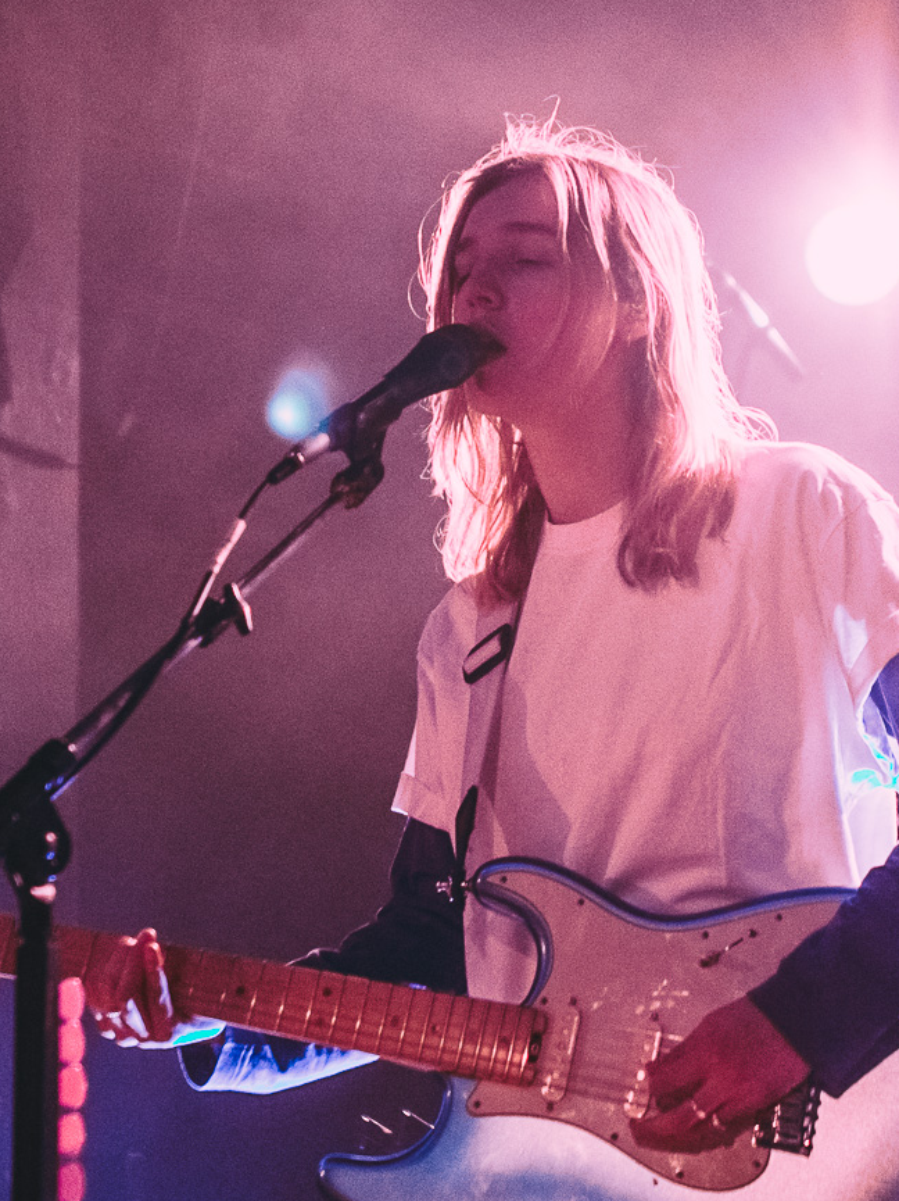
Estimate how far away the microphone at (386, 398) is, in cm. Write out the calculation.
Edges: (270, 482), (463, 323)
Actual size across the view ≈ 31.1 cm
Apparent size = √((463 - 270)² + (482 - 323)²) = 250 px
Focal length ≈ 1920 px
Distance from the camera = focal length · actual size / apparent size = 1920 · 31.1 / 250 = 238.8 cm
